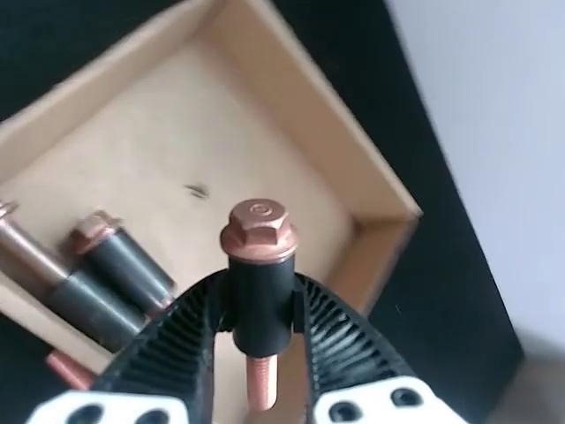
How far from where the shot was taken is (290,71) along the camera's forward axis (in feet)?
0.652

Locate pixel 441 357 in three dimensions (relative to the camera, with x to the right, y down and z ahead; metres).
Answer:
(0.121, 0.112, 0.297)

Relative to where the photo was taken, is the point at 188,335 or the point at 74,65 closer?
the point at 188,335

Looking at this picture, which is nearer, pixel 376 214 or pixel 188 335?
pixel 188 335

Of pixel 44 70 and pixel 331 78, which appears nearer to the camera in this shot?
pixel 44 70

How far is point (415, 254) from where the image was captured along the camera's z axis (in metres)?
0.293

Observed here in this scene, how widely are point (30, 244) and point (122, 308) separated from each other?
0.043 m

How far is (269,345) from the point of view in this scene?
117 millimetres

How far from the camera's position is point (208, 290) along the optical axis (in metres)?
0.110

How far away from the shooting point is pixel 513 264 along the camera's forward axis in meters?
0.332

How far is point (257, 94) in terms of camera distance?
0.719 ft

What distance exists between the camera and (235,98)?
213 millimetres

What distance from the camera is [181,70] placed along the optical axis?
19.8 centimetres

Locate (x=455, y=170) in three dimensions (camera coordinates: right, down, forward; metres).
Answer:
(0.144, -0.029, 0.327)

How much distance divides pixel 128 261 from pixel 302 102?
0.116 metres

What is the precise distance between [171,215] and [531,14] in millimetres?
239

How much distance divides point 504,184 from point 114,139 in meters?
0.275
